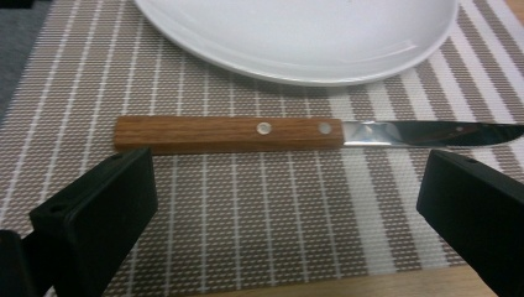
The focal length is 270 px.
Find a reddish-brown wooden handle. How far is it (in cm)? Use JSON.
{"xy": [172, 134], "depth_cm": 11.0}
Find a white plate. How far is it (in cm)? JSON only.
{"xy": [307, 42], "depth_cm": 15.6}
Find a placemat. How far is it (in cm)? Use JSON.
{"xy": [272, 219], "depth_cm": 11.0}
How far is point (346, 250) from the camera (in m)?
0.107
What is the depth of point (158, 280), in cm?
9.7
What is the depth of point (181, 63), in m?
0.143
